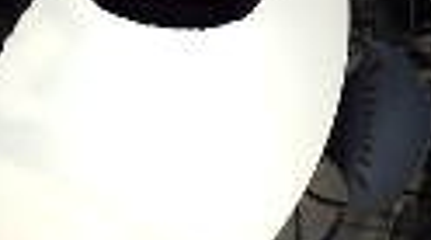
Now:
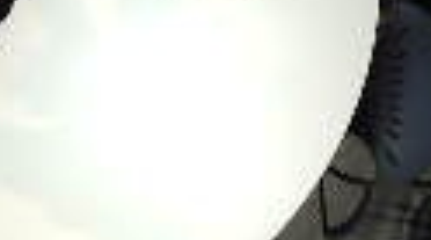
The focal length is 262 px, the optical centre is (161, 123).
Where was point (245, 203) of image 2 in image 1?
out of view
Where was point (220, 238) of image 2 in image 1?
out of view
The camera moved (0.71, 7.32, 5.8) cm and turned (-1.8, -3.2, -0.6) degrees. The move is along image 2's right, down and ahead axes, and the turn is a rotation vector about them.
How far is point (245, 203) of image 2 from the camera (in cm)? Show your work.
In image 1: out of view, so can't triangulate
Depth by eye ≈ 21.2 cm
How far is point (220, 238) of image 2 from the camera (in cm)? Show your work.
In image 1: out of view, so can't triangulate
Depth by eye ≈ 20.7 cm
